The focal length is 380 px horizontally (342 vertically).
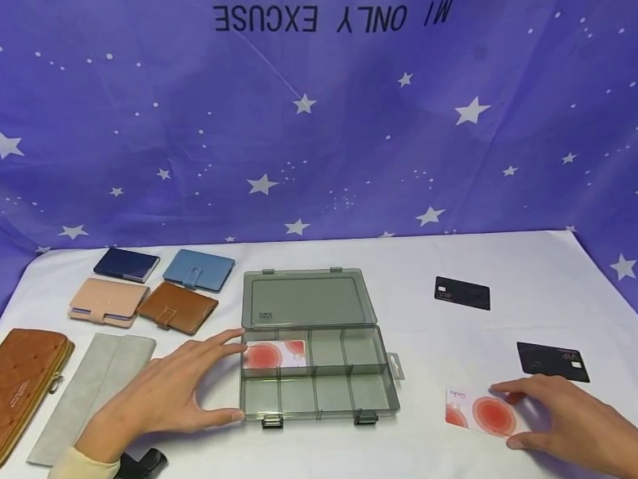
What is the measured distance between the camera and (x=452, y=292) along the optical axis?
2.152 feet

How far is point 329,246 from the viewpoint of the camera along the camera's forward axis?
72.0 centimetres

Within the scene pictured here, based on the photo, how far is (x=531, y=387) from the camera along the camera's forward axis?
477mm

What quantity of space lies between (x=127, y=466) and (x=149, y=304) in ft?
0.818

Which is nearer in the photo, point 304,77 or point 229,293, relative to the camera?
point 304,77

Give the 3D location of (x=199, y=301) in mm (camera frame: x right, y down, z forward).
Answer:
(-188, 108, 581)

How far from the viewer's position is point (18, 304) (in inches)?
22.02

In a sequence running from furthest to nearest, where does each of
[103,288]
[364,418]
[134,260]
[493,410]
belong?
[134,260] → [103,288] → [493,410] → [364,418]

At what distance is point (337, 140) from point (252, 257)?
262 millimetres

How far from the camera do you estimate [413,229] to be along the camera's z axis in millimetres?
743

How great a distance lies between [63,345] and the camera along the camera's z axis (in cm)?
48.8

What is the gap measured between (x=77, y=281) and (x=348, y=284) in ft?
1.482

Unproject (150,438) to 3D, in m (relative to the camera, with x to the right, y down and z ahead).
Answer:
(-0.206, 0.271, 0.433)

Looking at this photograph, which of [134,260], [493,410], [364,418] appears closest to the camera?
[364,418]

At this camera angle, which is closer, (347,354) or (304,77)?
(304,77)

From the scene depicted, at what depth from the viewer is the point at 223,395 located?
494 mm

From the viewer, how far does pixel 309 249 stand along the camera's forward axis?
70.7 centimetres

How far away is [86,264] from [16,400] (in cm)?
25.9

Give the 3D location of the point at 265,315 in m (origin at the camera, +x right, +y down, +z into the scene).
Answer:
(-0.081, 0.128, 0.573)

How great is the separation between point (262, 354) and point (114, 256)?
335mm

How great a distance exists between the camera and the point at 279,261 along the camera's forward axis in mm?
668

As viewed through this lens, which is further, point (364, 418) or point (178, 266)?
point (178, 266)

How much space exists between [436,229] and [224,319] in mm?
435
